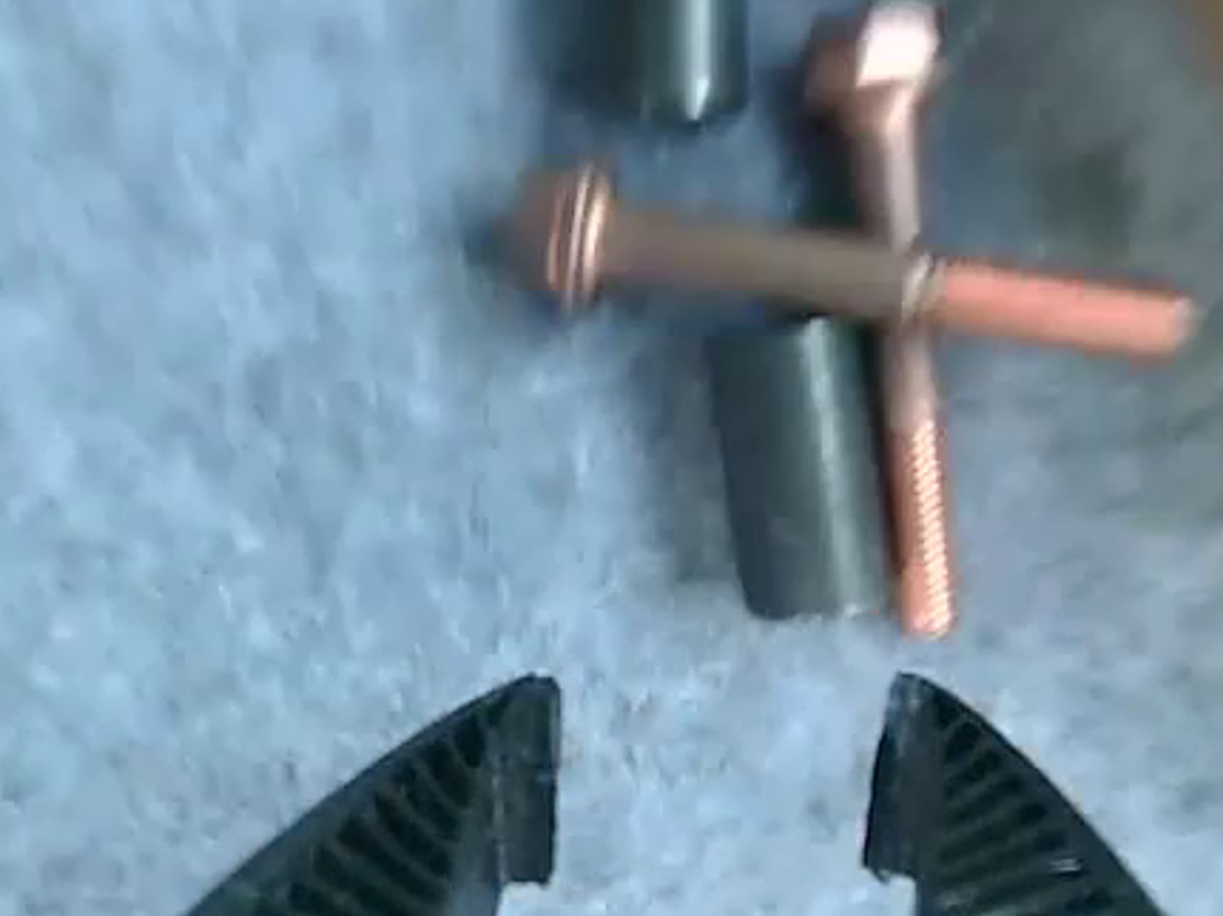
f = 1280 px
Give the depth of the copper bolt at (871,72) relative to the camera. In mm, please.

139 mm

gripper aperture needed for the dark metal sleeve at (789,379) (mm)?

17 mm

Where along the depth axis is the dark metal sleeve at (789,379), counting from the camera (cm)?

14.3 cm

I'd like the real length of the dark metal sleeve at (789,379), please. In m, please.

0.034 m

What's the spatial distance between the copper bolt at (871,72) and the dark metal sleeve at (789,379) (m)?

0.034 m

